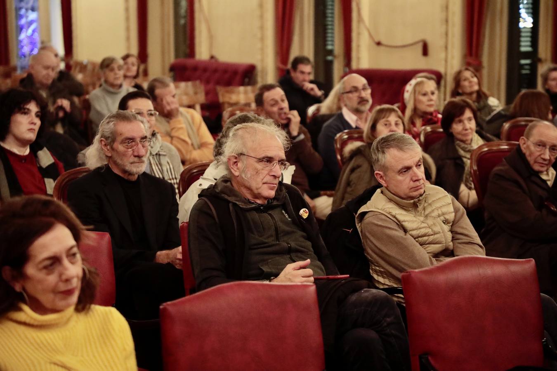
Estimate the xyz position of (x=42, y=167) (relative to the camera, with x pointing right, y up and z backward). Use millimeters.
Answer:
(-1281, 98, -3975)

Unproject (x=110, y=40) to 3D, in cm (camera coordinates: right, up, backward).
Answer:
(-318, 275, -1383)

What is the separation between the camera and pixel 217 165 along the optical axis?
330 cm

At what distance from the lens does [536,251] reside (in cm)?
391

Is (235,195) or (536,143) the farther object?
(536,143)

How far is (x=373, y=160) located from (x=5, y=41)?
527 inches

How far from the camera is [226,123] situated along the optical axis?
139 inches

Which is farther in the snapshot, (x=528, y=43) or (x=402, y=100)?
(x=528, y=43)

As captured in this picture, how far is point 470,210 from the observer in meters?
4.76

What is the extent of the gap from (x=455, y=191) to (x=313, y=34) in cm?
584

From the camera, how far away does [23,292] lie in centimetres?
177

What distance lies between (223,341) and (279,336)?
0.56 feet

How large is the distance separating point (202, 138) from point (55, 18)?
11.2 meters

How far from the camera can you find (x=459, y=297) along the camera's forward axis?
7.39 ft

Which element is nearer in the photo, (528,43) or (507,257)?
(507,257)

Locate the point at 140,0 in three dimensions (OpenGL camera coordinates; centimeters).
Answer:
(-241, 323, -1278)

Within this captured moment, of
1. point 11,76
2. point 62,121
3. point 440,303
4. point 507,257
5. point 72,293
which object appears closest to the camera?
point 72,293

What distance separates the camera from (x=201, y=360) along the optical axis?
6.42 ft

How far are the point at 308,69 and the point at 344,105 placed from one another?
2.17 m

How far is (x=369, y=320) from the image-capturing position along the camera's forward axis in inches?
97.9

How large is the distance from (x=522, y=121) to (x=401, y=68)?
371 cm

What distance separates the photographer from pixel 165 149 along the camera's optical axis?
4.38 metres

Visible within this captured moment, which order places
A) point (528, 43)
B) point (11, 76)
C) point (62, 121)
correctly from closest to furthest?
point (62, 121) → point (528, 43) → point (11, 76)
